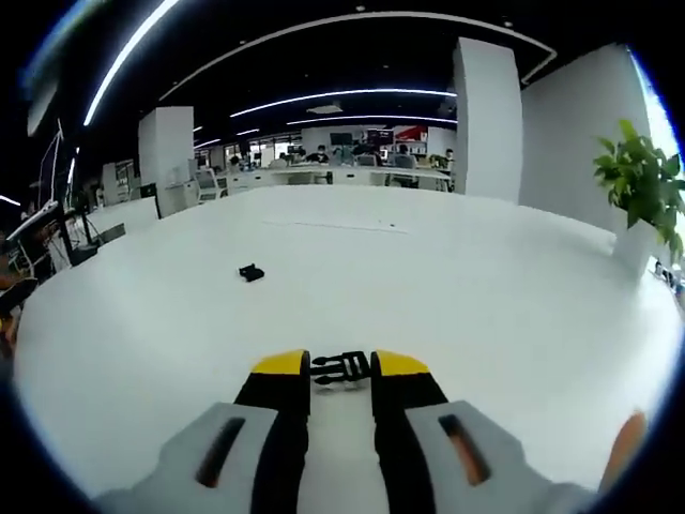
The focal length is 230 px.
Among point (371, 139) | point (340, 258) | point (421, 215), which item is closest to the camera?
point (340, 258)

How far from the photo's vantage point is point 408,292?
0.655 feet

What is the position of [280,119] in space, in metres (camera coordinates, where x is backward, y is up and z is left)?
(-4.788, 3.410, 1.518)

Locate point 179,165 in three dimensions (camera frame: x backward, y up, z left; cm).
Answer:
(-352.7, 186.8, 337.0)

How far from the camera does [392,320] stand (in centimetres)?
16.6

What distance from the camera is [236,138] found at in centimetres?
480.5

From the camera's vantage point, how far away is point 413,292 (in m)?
0.20

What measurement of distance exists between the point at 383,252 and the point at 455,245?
0.373ft

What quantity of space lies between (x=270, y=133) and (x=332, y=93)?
1.86 meters

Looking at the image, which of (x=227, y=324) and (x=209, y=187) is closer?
(x=227, y=324)

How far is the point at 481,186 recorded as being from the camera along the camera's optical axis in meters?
2.12

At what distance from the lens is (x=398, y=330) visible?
0.15 meters

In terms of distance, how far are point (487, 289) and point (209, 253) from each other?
35.8cm

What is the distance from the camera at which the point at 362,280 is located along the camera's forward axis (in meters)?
0.22

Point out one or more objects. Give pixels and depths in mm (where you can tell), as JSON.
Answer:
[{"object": "white table", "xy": [482, 289], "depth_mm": 196}, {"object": "plant", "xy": [641, 182]}]

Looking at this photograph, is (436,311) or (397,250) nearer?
(436,311)

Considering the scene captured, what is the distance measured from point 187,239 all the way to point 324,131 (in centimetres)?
585.1

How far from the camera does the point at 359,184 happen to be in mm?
2269
